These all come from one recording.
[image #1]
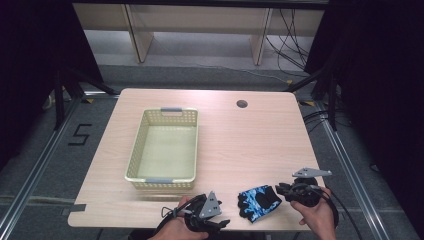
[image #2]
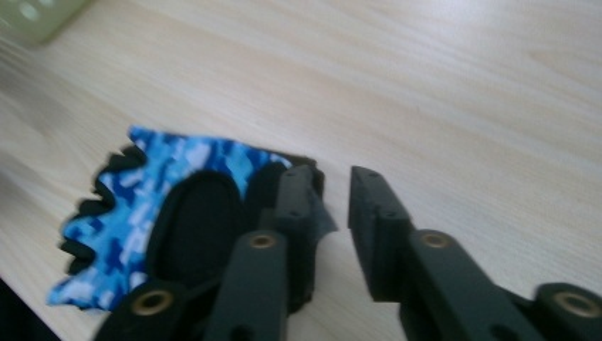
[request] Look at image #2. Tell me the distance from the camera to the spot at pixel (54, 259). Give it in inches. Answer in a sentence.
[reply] Measured from the camera, the spot at pixel (54, 259) is 6.5 in away.
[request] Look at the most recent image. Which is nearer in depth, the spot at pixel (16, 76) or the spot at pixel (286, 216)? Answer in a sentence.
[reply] The nearer to the camera, of the spot at pixel (16, 76) and the spot at pixel (286, 216), is the spot at pixel (286, 216).
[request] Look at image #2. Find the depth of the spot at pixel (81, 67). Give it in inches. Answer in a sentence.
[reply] Relative to the camera, the spot at pixel (81, 67) sits at a depth of 8.7 in.
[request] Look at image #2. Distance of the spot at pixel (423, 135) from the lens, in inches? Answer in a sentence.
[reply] In camera coordinates, the spot at pixel (423, 135) has a depth of 6.4 in.
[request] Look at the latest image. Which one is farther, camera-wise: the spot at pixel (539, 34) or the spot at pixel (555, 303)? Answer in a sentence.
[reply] Of the spot at pixel (539, 34) and the spot at pixel (555, 303), the camera is farther from the spot at pixel (539, 34).
